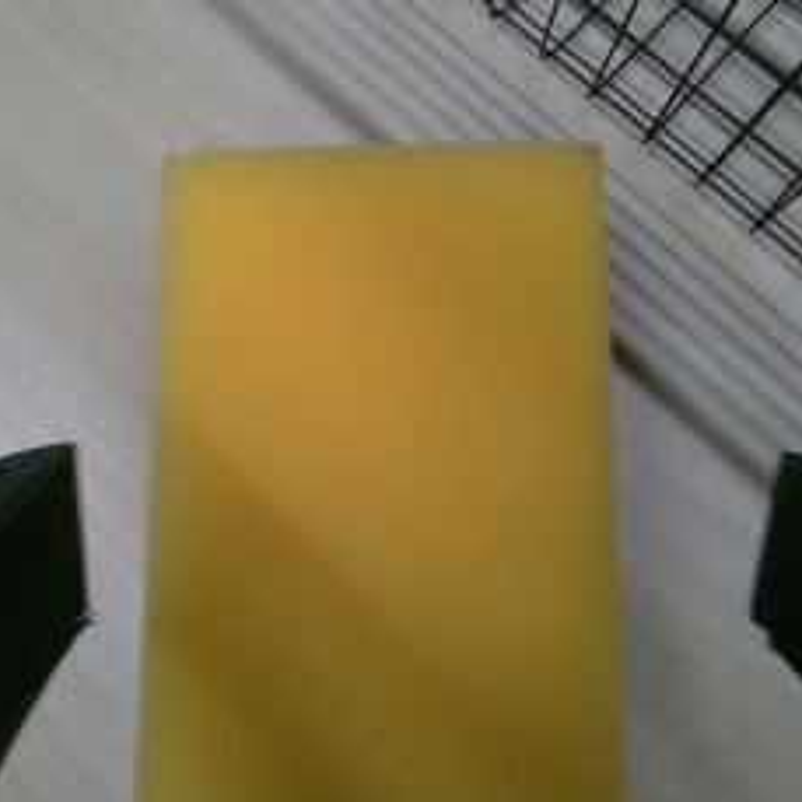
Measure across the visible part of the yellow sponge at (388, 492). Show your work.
Physical size ≈ 6.6 cm
Edge pixels: (155, 492), (611, 492)
Size in pixels = 611 - 155 = 456 px
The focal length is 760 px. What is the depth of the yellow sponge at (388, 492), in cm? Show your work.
Depth = focal length * physical size / size in pixels = 760 * 6.6 / 456 = 11.0 cm
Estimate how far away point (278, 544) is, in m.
0.110
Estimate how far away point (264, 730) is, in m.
0.107
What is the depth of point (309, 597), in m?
0.109
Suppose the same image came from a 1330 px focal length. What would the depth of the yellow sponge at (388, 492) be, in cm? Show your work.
Depth = focal length * physical size / size in pixels = 1330 * 6.6 / 456 = 19.2 cm
